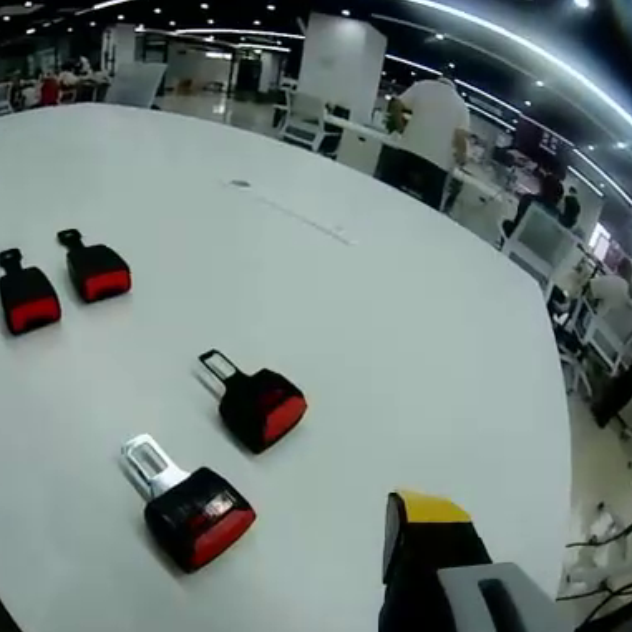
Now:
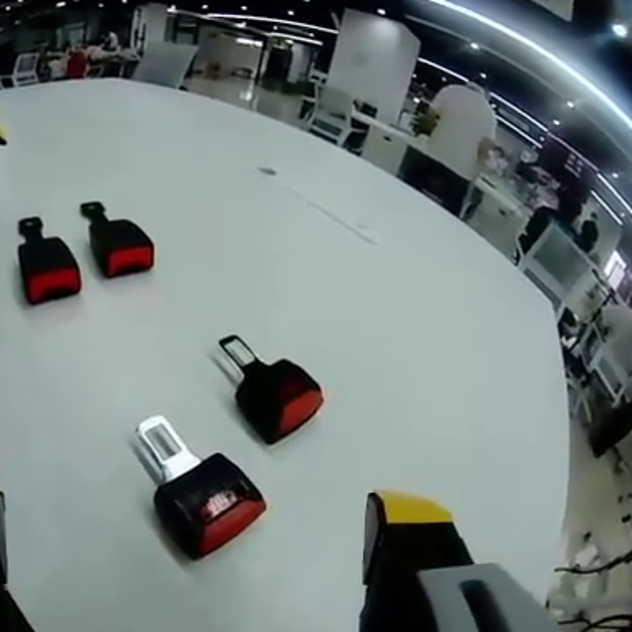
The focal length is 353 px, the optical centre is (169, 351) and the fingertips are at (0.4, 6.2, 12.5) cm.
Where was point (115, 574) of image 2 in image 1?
[111, 591]
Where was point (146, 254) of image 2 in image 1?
[123, 278]
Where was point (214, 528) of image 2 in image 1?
[204, 540]
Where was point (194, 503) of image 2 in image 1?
[184, 517]
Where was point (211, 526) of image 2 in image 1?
[201, 539]
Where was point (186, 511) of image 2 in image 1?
[175, 525]
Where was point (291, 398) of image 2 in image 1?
[273, 407]
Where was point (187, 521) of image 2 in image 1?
[177, 535]
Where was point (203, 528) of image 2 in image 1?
[193, 541]
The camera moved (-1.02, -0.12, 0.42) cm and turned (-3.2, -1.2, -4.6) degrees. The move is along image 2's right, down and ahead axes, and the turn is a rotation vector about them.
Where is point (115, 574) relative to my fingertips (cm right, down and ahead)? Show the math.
In image 1: (111, 591)
Lens distortion: too large to triangulate
Depth by eye: about 17.0 cm
Right of the camera: about -3.1 cm
Down from the camera: about 12.7 cm
From the fingertips = (right, down, depth) - fingertips = (-3.1, 12.7, 17.0) - (0.4, 6.2, 12.5) = (-3.5, 6.5, 4.5) cm
Is that point where the fingertips would close? no
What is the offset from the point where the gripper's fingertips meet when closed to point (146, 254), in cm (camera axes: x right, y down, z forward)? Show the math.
In image 1: (123, 278)
Lens distortion: small
Corrected for the turn = (123, 278) rotated by (3.2, 1.2, 4.6) degrees = (137, 254)
Shift in x = 137 - 146 = -9 px, too small to triangulate
Depth by eye: about 34.0 cm
Right of the camera: about -2.3 cm
Down from the camera: about -9.6 cm
From the fingertips = (right, down, depth) - fingertips = (-2.3, -9.6, 34.0) - (0.4, 6.2, 12.5) = (-2.7, -15.8, 21.5) cm
Is that point where the fingertips would close? no
